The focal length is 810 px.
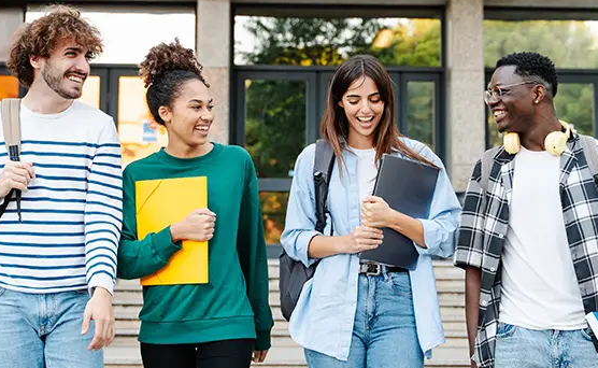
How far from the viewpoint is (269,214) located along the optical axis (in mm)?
11174

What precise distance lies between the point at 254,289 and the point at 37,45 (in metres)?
1.26

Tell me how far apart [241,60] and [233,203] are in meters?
8.18

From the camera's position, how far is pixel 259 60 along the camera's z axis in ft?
37.0

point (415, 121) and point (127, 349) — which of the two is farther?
point (415, 121)

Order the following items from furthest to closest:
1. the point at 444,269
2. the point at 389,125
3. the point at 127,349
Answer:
1. the point at 444,269
2. the point at 127,349
3. the point at 389,125

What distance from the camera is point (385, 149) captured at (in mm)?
3266

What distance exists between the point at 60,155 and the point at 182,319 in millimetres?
758

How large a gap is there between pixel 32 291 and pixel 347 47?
893 cm

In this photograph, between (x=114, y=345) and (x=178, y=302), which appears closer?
(x=178, y=302)

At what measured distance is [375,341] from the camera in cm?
308

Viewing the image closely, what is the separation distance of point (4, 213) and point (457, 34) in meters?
8.60

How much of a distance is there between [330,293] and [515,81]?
1055 mm

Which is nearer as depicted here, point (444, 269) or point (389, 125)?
point (389, 125)

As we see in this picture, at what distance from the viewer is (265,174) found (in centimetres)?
1121

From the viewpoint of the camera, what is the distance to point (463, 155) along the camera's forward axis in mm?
10452

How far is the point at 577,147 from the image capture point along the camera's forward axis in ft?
9.62

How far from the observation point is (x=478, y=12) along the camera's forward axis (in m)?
10.7

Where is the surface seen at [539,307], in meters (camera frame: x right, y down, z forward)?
(0.85, 0.43, 2.83)

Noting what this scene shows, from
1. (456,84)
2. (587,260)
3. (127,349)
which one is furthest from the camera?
(456,84)

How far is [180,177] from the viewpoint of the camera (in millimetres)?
3270

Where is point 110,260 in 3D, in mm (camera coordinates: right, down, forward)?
(-676, 276, 2907)

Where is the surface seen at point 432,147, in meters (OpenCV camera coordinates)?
(1.85, -0.50, 11.18)
